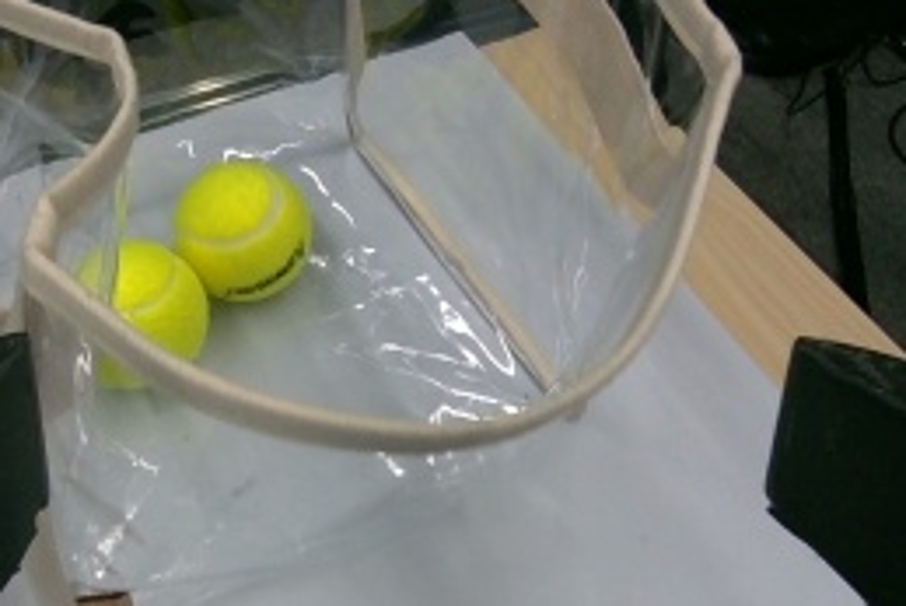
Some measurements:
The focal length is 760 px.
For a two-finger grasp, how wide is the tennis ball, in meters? 0.065 m
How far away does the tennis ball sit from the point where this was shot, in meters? 0.355 m
